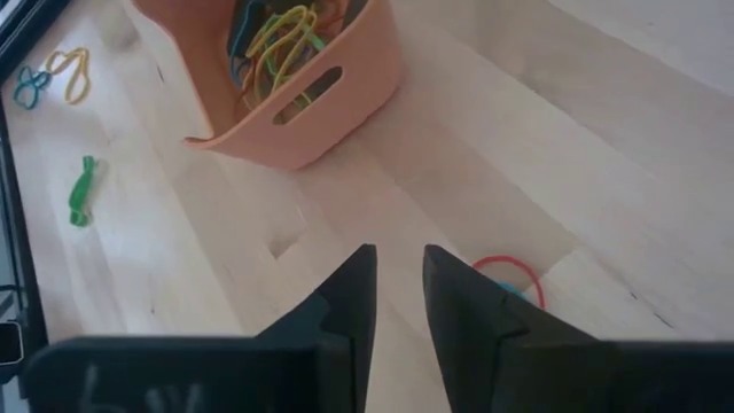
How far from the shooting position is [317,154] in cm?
25.1

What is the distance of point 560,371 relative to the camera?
45 mm

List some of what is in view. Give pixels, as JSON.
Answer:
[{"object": "red band", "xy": [505, 275]}]

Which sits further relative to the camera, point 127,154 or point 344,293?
point 127,154

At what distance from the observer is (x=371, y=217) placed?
23.2 cm

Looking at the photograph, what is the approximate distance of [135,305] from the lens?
298mm

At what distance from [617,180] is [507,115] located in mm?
66

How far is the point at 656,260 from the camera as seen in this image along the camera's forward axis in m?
0.165

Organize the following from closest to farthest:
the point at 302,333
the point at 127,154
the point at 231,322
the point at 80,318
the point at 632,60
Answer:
the point at 302,333, the point at 632,60, the point at 231,322, the point at 80,318, the point at 127,154

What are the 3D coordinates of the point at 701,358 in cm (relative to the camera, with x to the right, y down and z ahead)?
(3.1, 1.4, 3.4)

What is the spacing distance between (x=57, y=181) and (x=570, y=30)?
499 millimetres

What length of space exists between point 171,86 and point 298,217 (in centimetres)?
22.0

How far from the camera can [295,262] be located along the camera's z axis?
246 millimetres

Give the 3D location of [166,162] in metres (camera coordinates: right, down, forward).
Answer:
(-0.177, -0.039, 0.333)

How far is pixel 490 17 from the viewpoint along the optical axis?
236mm

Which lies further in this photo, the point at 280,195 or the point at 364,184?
the point at 280,195

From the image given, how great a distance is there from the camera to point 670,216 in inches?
6.61

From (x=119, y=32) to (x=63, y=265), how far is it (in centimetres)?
27.9
